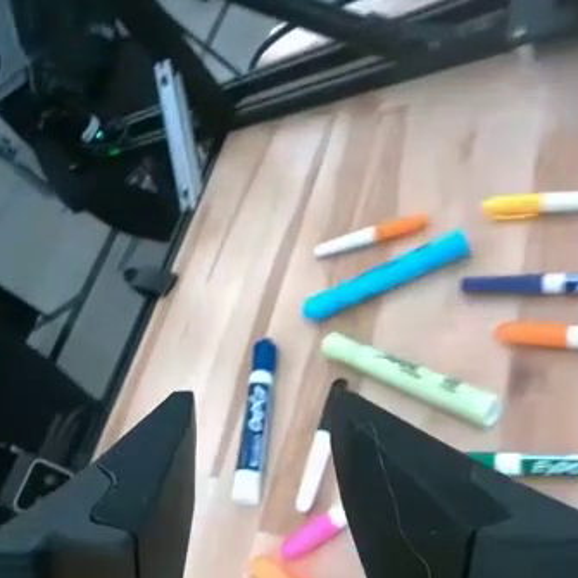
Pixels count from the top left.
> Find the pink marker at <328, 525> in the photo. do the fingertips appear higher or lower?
higher
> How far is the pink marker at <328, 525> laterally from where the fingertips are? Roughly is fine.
58 mm to the right
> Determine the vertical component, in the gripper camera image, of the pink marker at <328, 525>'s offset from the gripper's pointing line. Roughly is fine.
173 mm down
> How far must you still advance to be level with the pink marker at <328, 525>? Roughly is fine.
164 mm
